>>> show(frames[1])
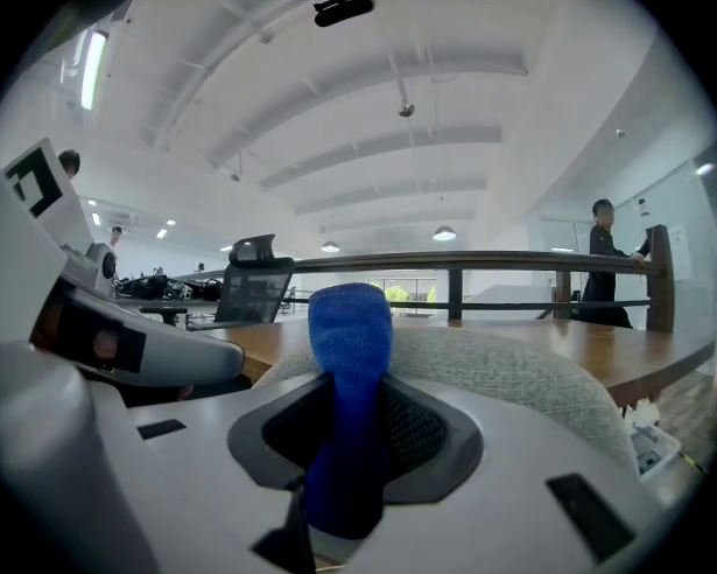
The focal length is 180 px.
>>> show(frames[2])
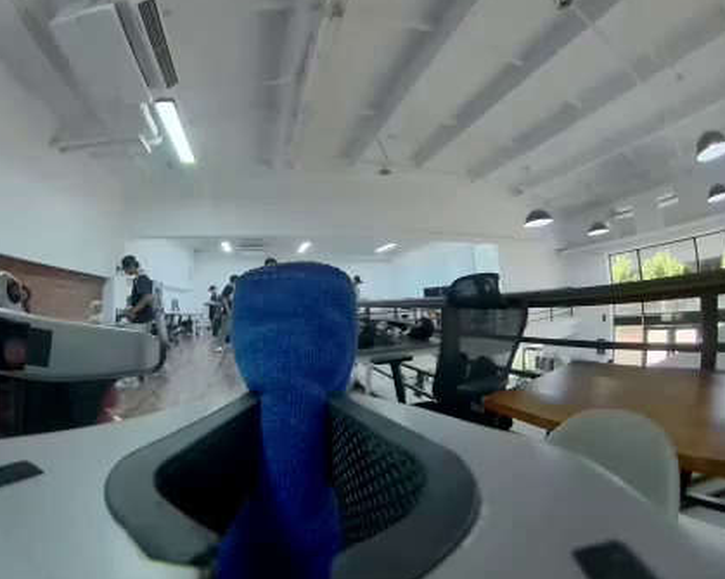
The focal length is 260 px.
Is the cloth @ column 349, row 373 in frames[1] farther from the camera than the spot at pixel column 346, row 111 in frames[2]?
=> no
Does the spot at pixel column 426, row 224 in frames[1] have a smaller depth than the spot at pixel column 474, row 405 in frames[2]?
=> no
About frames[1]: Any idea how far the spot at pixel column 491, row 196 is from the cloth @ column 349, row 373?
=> ~4.84 m
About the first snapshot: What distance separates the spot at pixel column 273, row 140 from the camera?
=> ~2.54 m
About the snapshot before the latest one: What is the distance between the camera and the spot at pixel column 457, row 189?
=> ~3.70 m
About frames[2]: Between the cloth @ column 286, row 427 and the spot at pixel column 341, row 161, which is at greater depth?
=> the spot at pixel column 341, row 161
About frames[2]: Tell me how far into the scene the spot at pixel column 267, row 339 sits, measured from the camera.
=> ~0.10 m
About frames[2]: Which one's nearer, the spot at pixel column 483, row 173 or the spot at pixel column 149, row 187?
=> the spot at pixel column 149, row 187
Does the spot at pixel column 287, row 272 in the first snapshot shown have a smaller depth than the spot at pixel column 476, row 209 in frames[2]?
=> yes
